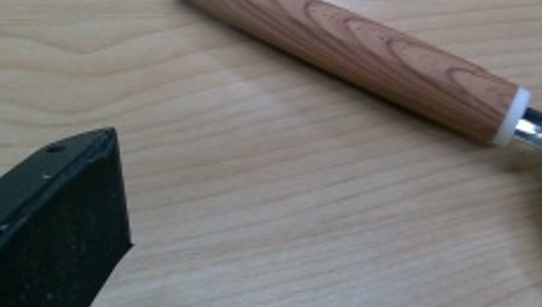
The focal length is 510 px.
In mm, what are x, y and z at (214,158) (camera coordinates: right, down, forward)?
(-15, 1, 143)

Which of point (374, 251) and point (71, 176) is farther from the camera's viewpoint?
point (374, 251)

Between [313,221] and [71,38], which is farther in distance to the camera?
[71,38]

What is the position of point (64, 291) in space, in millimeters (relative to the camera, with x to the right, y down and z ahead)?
(-28, 19, 75)

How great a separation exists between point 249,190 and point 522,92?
81 millimetres

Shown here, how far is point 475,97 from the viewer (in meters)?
0.138

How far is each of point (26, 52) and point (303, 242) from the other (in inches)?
4.04

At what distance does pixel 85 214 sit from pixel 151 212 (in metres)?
0.053

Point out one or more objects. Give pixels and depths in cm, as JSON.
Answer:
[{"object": "scoop", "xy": [355, 52], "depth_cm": 14.9}]

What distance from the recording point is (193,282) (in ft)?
0.399

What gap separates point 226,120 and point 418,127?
0.059 metres

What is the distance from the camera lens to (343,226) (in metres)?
0.132

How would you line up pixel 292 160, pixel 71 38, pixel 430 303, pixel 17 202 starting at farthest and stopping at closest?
pixel 71 38
pixel 292 160
pixel 430 303
pixel 17 202

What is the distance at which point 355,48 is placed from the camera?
0.149m

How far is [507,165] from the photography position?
0.485ft

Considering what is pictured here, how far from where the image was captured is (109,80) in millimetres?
157

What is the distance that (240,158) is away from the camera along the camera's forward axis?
0.470 ft

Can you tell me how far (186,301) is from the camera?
11.9 centimetres
